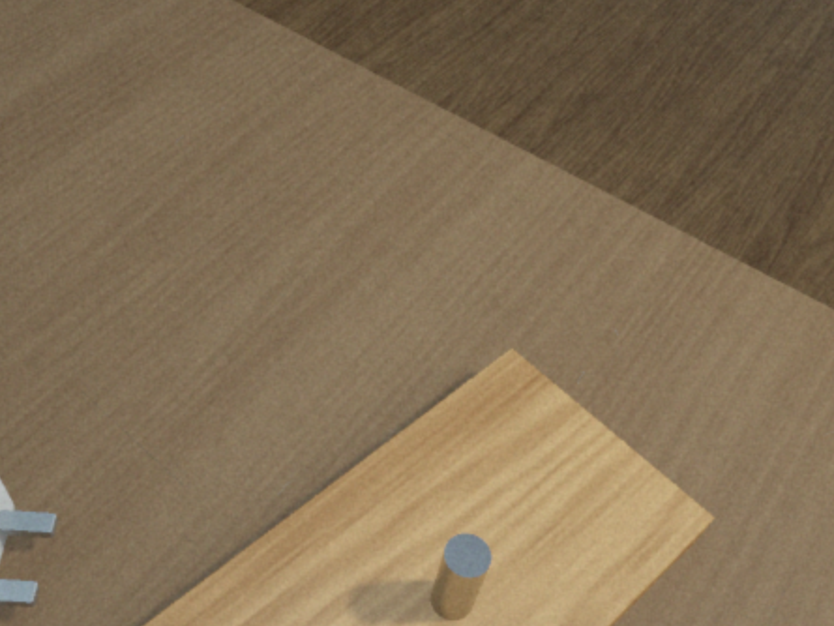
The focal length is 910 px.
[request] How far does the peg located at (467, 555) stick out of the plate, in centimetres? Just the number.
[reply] 3.0
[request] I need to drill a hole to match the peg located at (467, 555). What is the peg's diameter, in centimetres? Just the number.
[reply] 1.3
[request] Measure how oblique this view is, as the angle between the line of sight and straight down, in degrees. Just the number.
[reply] 40
